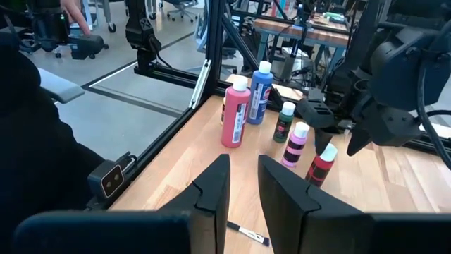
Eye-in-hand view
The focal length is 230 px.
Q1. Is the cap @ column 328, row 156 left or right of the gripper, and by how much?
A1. 6.8 in right

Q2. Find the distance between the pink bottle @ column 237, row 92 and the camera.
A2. 18.0 in

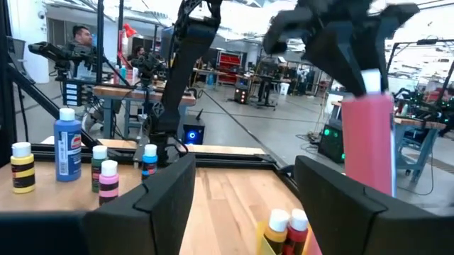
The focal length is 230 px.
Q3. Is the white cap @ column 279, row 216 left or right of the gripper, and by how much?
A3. 2.7 in right

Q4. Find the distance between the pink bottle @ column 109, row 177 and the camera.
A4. 16.6 in

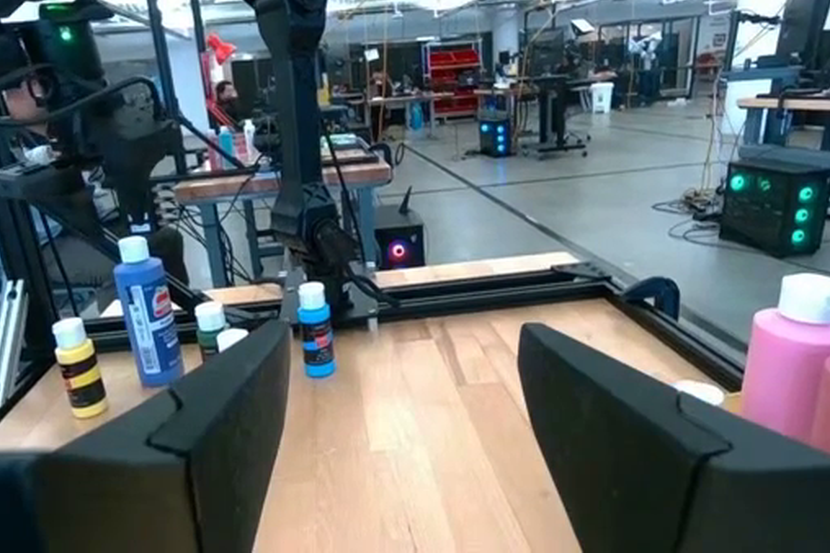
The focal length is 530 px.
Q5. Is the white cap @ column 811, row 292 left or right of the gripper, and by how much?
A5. 9.9 in right

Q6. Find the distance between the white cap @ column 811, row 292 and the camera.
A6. 12.1 in

